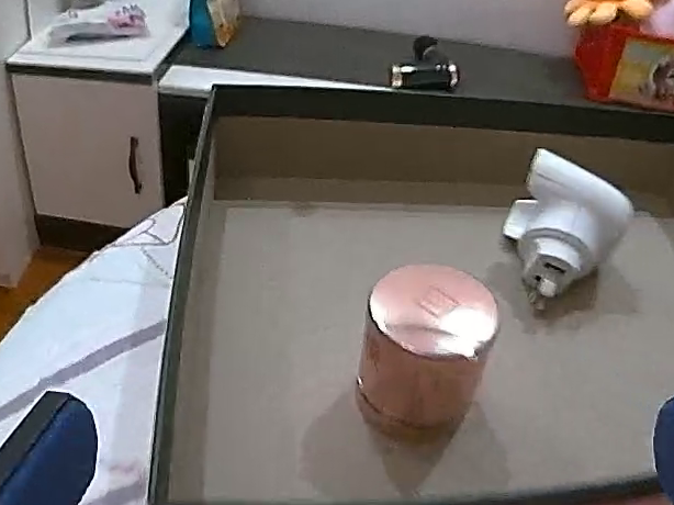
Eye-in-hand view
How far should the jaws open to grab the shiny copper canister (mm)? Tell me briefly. Something like 41 millimetres.
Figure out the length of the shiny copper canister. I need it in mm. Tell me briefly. It measures roughly 65 millimetres.
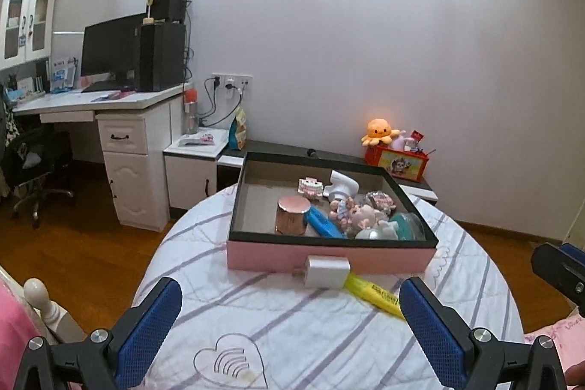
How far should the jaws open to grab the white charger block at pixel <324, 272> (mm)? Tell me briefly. Something like 52 millimetres.
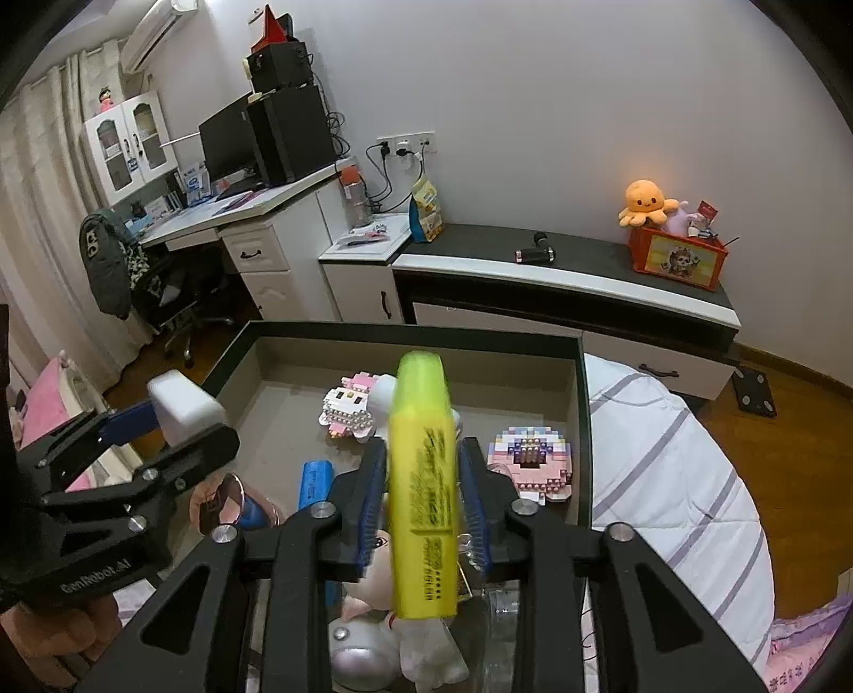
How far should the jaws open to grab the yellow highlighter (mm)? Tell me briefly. Something like 22 millimetres.
